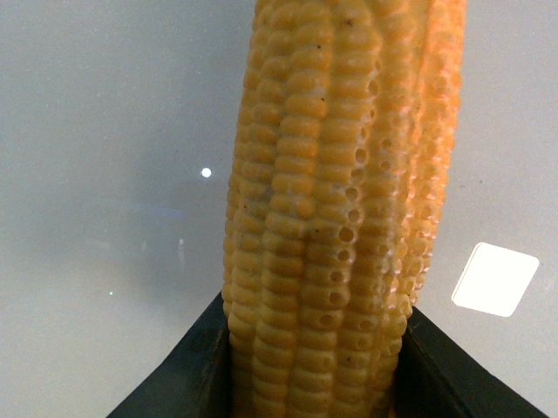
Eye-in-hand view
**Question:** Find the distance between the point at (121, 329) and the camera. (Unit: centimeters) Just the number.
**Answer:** 12.4

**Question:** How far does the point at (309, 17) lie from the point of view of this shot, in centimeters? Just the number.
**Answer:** 5.9

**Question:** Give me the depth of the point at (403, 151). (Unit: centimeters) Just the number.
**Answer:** 5.9

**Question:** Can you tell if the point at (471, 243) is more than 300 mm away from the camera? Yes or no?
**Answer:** no

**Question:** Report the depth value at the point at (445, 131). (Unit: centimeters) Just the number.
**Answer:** 6.2

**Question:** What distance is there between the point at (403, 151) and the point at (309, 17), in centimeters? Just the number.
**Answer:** 2.8

